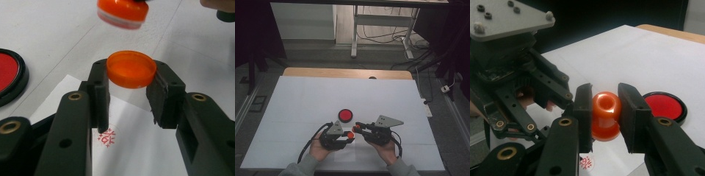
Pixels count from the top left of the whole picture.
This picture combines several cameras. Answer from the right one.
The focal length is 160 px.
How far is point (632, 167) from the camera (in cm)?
18.2
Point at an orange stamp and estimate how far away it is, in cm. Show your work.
Pixel: (604, 114)
Edge pixels: (605, 141), (607, 92)
Size in pixels = sqrt((607 - 605)^2 + (141 - 92)^2) = 49 px
Actual size ≈ 2.9 cm
Depth = focal length * actual size / size in pixels = 160 * 2.9 / 49 = 9.5 cm
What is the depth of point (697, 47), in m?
0.384
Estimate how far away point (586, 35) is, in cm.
66.7
